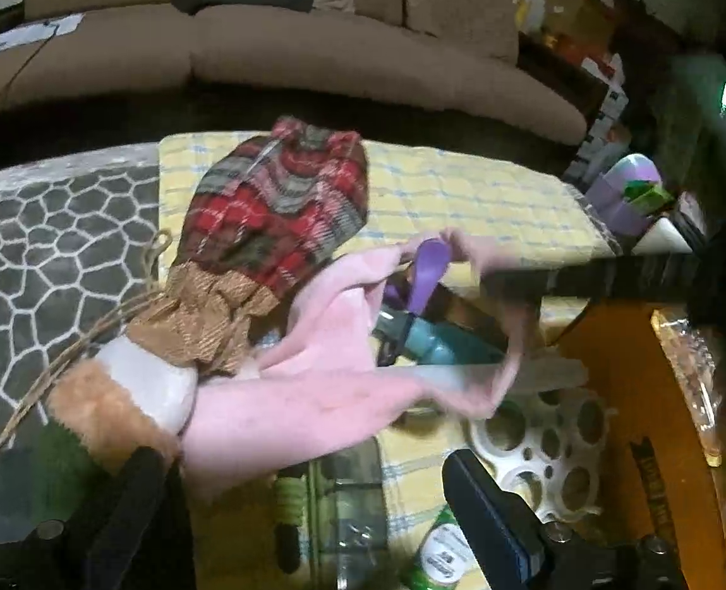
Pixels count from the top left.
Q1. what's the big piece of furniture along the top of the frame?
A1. a brown sofa

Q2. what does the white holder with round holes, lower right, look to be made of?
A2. plastic

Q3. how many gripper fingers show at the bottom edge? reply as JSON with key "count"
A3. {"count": 2}

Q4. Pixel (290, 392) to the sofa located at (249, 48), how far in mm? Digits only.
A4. 767

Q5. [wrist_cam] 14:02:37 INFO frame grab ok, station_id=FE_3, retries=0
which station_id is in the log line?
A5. FE_3

